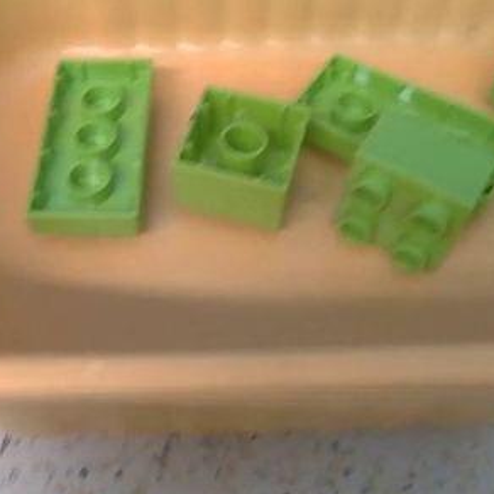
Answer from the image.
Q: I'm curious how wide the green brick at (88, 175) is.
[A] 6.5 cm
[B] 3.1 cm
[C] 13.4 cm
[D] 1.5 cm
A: [B]
